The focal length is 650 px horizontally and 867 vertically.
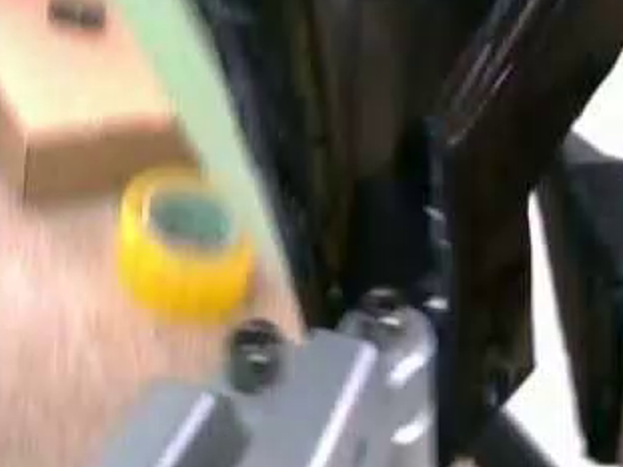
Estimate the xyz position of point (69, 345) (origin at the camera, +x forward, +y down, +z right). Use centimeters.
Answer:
(52.6, 6.1, -17.7)

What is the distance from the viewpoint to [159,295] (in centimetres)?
57.1

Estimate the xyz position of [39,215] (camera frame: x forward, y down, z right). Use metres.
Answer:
(0.617, -0.014, -0.236)

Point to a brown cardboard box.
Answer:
(45, 79)

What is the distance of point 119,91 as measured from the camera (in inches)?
26.93

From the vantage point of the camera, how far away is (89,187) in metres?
0.652

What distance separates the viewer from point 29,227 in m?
0.604

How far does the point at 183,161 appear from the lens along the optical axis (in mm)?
704

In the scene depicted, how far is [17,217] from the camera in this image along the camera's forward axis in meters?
0.606

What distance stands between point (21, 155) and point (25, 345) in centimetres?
15.4

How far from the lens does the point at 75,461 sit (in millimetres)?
457

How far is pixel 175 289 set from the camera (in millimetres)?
569
